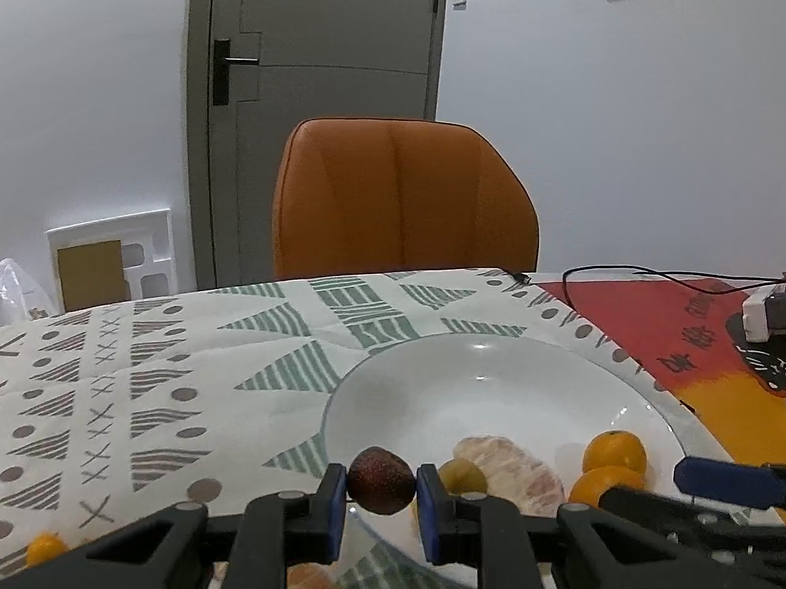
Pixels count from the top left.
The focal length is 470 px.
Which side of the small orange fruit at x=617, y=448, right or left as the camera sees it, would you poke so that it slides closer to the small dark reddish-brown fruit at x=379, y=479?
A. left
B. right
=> B
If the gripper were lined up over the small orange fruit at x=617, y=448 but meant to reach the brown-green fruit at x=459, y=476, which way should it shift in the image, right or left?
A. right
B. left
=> B
